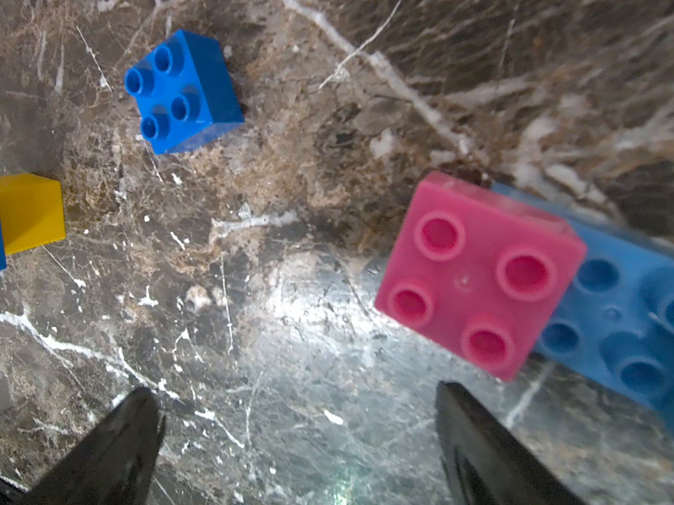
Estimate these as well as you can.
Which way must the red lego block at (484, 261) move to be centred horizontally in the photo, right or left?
Left
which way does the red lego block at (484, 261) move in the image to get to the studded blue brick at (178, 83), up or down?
Up
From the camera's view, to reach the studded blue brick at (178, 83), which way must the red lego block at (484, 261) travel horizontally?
Left
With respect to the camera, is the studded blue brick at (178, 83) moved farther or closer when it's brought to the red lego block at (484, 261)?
Closer
